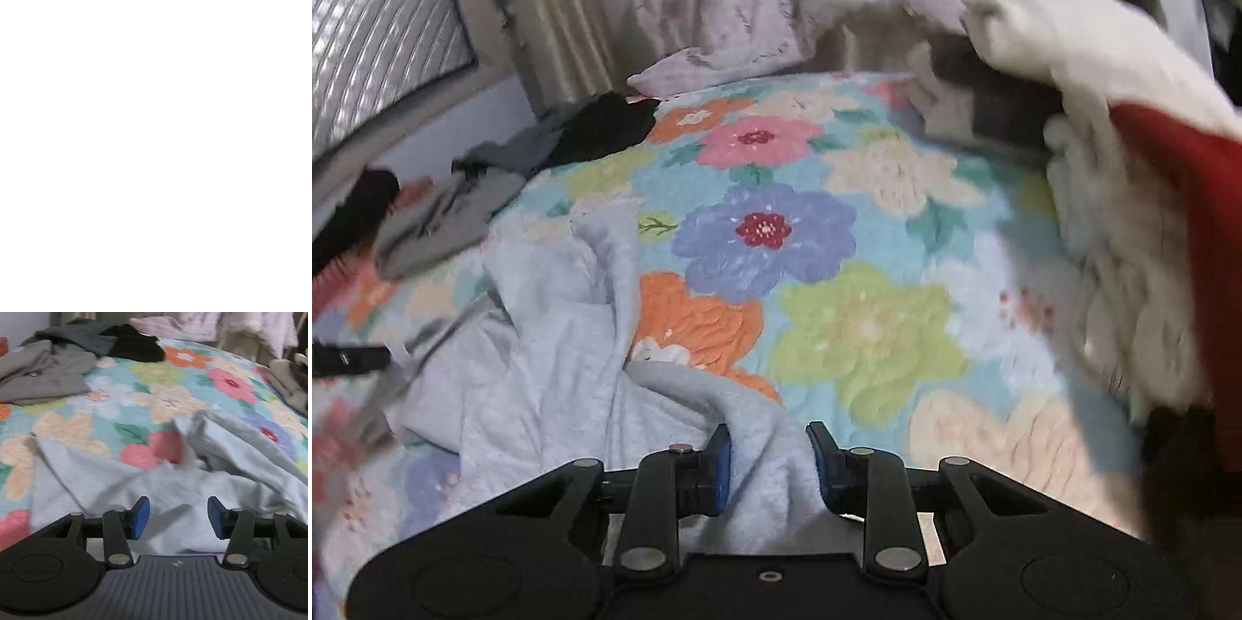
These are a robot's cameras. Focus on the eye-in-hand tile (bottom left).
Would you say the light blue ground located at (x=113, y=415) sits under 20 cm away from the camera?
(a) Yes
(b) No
b

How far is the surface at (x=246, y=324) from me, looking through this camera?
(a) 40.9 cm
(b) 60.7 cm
b

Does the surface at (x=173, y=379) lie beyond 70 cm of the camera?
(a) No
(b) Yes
a

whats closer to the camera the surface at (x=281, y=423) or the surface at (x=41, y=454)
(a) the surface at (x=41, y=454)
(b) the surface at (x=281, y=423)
a

